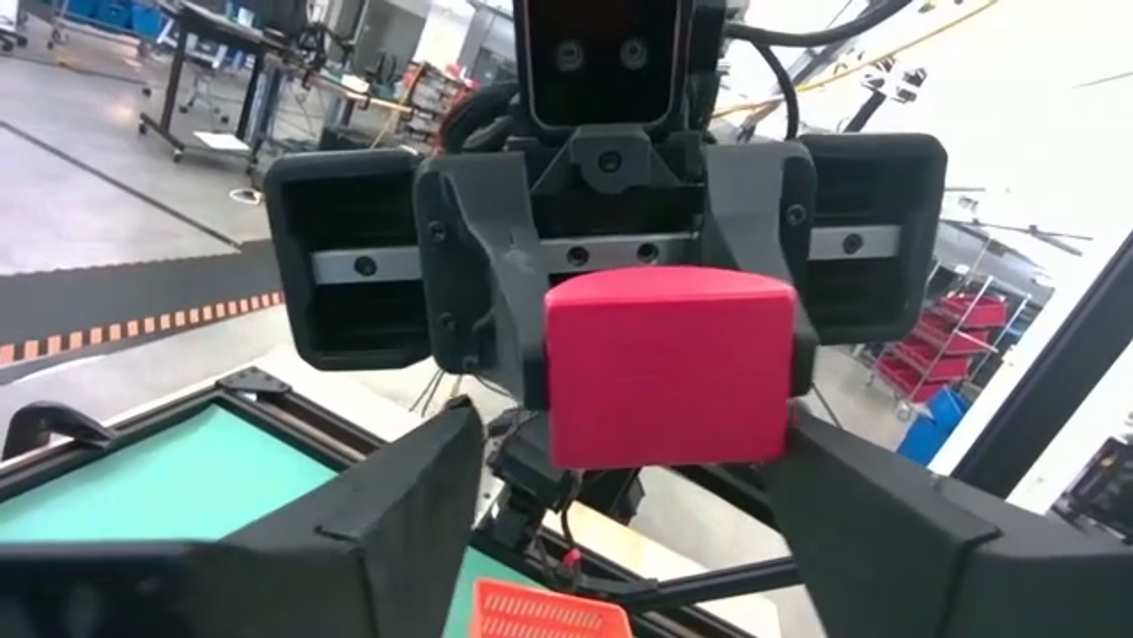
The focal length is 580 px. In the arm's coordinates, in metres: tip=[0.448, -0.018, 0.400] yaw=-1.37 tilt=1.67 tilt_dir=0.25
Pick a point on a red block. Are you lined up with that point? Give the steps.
Red block: pixel (668, 364)
Where the gripper would land if lowered straight down: (624, 424)
Gap right in the image ≈ -0.004 m
Gap up in the image ≈ -0.020 m (measured in the arm's xy plane; from this camera angle, the point appears above the landing spot)
Image right, in the arm's axes = (cos(yaw), sin(yaw)) = (cos(-1.37), sin(-1.37)) = (0.199, -0.980)
Image up, in the arm's axes = (-sin(yaw), cos(yaw)) = (0.980, 0.199)
Move = gap right × image right + gap up × image up = -0.004 × (0.199, -0.980) + (-0.020) × (0.980, 0.199) = (-0.020, 0.000) m
New position = tip + move = (0.448, -0.018) + (-0.020, 0.000) = (0.428, -0.018) m
Length of the move = √((-0.020)² + 0.000²) = 0.02000 m
Lined up (within 0.02 m)? 0.02000 ≥ 0.02, so no
